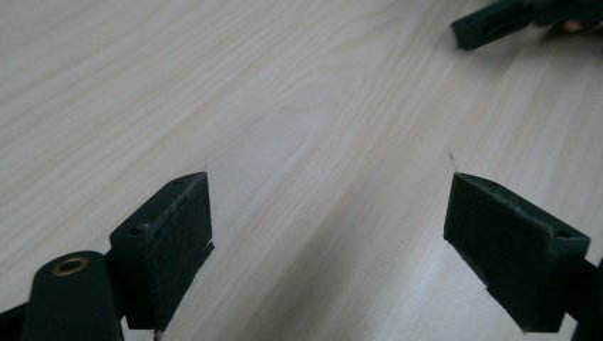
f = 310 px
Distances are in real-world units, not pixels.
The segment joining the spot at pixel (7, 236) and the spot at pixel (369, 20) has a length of 10 inches.
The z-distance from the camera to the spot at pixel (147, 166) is 6 inches.
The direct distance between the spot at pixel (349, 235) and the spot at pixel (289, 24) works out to 6 inches.
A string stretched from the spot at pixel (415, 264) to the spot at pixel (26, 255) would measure 7 inches.
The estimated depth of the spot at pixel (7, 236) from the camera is 5 inches.
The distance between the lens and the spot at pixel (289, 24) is 8 inches.
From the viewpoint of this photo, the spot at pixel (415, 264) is 6 inches away.
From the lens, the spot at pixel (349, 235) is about 6 inches away.
